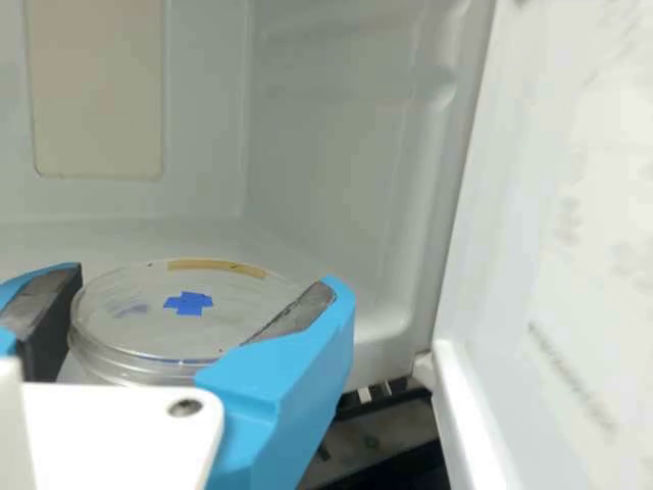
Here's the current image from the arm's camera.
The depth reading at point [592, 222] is 10.9 centimeters.
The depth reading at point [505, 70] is 18.2 centimeters.
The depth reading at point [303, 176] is 36.2 centimeters.
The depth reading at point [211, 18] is 40.3 centimeters.
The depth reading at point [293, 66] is 36.4 centimeters.
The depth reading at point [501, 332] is 15.7 centimeters.
